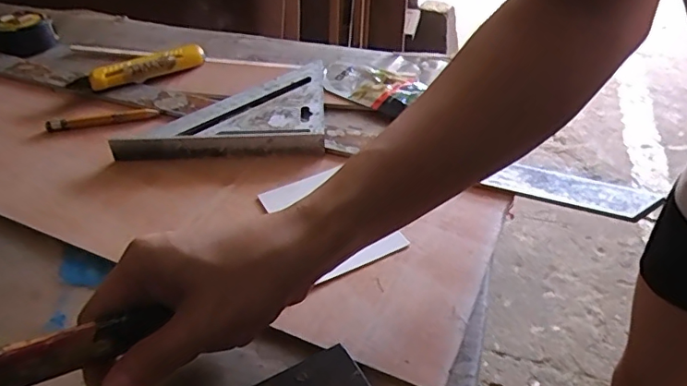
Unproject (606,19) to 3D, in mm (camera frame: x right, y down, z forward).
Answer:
(167, -110, 333)

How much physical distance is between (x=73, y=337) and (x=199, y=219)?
0.164 m

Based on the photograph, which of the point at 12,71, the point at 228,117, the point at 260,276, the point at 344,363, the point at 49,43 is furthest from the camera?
the point at 49,43

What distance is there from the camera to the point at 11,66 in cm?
59.8

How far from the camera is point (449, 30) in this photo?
198.9cm

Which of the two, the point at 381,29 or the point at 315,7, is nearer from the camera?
the point at 315,7

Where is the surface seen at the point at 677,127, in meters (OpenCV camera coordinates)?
(1.176, -0.229, 1.826)

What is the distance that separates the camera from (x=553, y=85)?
33.0 centimetres

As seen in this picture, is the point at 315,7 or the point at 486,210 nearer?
the point at 486,210

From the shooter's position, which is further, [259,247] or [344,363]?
[344,363]

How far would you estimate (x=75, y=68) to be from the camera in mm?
603

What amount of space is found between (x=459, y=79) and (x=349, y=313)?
0.536 ft

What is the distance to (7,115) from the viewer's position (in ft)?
1.699

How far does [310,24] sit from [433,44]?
65.7 cm

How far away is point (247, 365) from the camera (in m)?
0.306

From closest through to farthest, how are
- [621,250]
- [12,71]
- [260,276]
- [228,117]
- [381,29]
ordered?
1. [260,276]
2. [228,117]
3. [12,71]
4. [621,250]
5. [381,29]

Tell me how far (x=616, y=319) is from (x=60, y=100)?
4.136 feet

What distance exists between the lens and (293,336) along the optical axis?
1.039ft

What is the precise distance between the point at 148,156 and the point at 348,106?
0.198 meters

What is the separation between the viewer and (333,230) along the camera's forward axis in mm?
271

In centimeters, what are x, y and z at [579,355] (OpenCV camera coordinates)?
(54.0, 37.1, 117.2)

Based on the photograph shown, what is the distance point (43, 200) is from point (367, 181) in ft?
0.937

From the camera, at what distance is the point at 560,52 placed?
1.087ft
